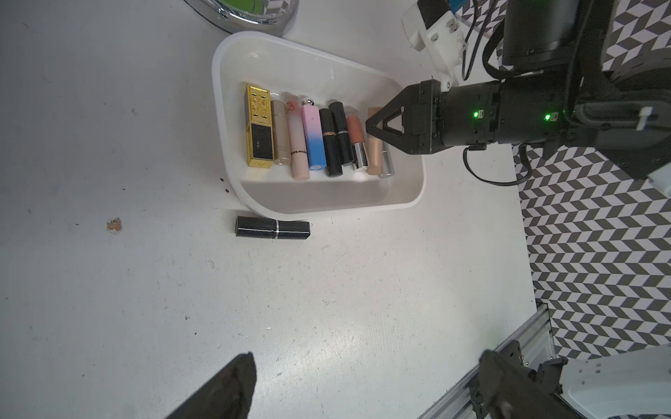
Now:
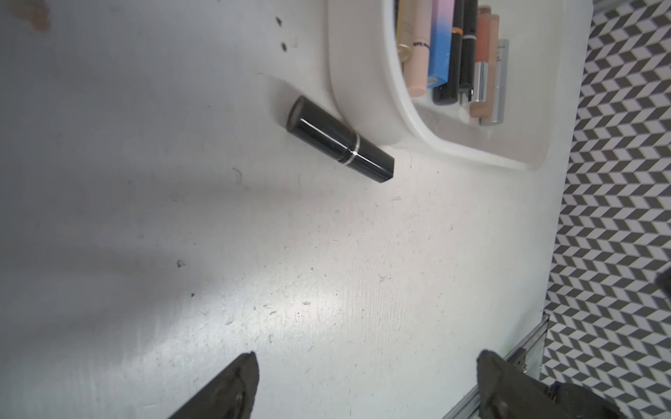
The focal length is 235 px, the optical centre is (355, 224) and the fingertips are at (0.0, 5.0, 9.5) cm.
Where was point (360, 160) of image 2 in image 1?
[283, 233]
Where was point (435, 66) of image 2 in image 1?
[313, 160]
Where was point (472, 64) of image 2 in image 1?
[351, 146]
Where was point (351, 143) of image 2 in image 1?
[274, 227]
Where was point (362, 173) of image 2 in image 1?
[292, 239]
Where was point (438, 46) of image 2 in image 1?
[312, 148]
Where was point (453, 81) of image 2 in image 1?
[332, 163]
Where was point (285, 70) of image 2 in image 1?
[230, 202]
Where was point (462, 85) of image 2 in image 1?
[345, 161]
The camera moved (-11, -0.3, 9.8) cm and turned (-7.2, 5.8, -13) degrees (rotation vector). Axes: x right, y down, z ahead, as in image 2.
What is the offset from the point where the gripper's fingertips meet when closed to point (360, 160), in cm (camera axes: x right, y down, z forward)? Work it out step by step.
Match in image 1: (283, 233)
Lens distortion: small
Without the rotation = (283, 233) rotated by (7.2, -5.8, 13) degrees = (259, 183)
Shift in x = 259 - 360 = -101 px
Pixels from centre = 259 - 355 = -96 px
Depth = (focal length · move right - pixels from centre · move ahead) / shift = (235 · (-11) - (-96) · 9.8) / (-101) = (-2585 - (-940.8)) / (-101) = -1644.2 / (-101) = 16.3 cm
Right of the camera ≈ 0.3 cm
Down from the camera ≈ -4.2 cm
Offset = (right, down, depth) - fingertips = (0.3, -4.2, 16.3) - (0.0, 5.0, 9.5) = (0.3, -9.2, 6.8) cm
If I closed now, would that point be between the fingertips? no
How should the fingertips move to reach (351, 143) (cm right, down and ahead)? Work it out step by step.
Match in image 1: (274, 227)
Lens distortion: small
Without the rotation = (274, 227) rotated by (7.2, -5.8, 13) degrees = (250, 175)
Shift in x = 250 - 351 = -101 px
Pixels from centre = 250 - 355 = -105 px
Depth = (focal length · move right - pixels from centre · move ahead) / shift = (235 · (-11) - (-105) · 9.8) / (-101) = (-2585 - (-1029)) / (-101) = -1556 / (-101) = 15.4 cm
Right of the camera ≈ -0.3 cm
Down from the camera ≈ -5.0 cm
Offset = (right, down, depth) - fingertips = (-0.3, -5.0, 15.4) - (0.0, 5.0, 9.5) = (-0.3, -10.0, 5.9) cm
If I closed now, would that point be between the fingertips? no
